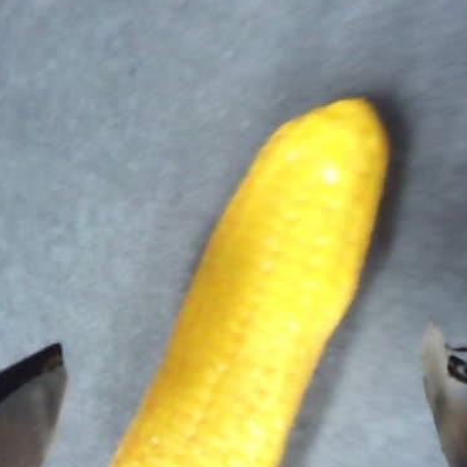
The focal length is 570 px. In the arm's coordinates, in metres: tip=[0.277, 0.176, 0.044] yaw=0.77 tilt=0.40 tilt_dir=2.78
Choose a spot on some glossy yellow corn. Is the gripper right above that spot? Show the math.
Glossy yellow corn: at (198, 454)
Where the gripper would land: (251, 357)
Error right in the image ≈ -0.012 m
Error up in the image ≈ -0.024 m
Image right, in the arm's axes = (cos(yaw), sin(yaw)) = (cos(0.77), sin(0.77)) = (0.718, 0.696)
Image up, in the arm's axes = (-sin(yaw), cos(yaw)) = (-0.696, 0.718)
Move = error right × image right + error up × image up = -0.012 × (0.718, 0.696) + (-0.024) × (-0.696, 0.718) = (0.008, -0.026) m
Target = tip + move = (0.277, 0.176) + (0.008, -0.026) = (0.285, 0.150) m
Length of the move = √(0.008² + (-0.026)²) = 0.027 m
Lined up (within 0.02 m)? 0.027 ≥ 0.02, so no
